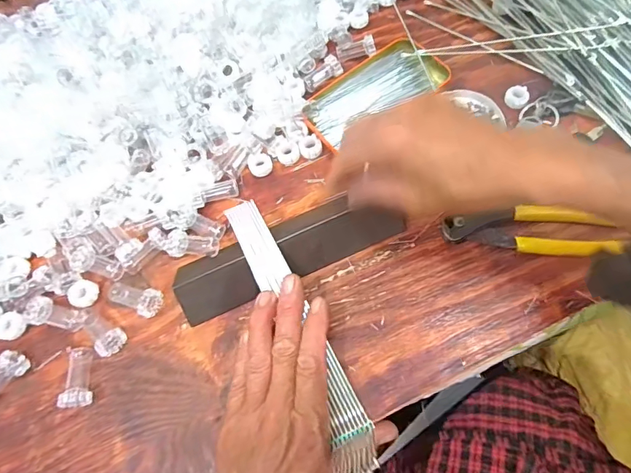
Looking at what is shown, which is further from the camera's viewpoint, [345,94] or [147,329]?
[345,94]

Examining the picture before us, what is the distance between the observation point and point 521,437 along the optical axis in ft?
1.494

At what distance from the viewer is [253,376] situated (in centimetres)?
32.9

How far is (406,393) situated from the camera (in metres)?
0.337

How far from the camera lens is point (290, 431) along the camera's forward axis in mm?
313

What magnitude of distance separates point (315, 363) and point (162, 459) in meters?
0.135

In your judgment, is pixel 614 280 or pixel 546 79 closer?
pixel 614 280

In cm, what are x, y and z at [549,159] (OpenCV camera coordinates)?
(13.3, -4.4, 23.6)

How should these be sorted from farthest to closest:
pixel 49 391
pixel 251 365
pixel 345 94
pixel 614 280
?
1. pixel 345 94
2. pixel 49 391
3. pixel 251 365
4. pixel 614 280

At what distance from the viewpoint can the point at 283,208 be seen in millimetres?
402

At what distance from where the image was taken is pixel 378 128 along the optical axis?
278 millimetres

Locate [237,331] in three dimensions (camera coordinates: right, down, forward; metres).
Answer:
(-0.062, 0.074, 0.369)

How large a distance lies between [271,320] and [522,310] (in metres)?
0.197

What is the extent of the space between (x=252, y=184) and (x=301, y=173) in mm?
47

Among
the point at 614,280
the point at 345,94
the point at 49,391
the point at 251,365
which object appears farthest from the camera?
the point at 345,94

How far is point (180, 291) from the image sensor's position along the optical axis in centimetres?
36.5

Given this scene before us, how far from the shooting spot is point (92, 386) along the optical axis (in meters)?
0.371

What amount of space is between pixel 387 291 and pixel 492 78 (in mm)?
248

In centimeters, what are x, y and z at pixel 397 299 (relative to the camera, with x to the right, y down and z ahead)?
(6.8, 5.0, 36.1)

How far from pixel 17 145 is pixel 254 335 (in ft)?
1.014

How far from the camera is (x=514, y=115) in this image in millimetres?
400

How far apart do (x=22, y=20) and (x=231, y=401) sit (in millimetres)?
466
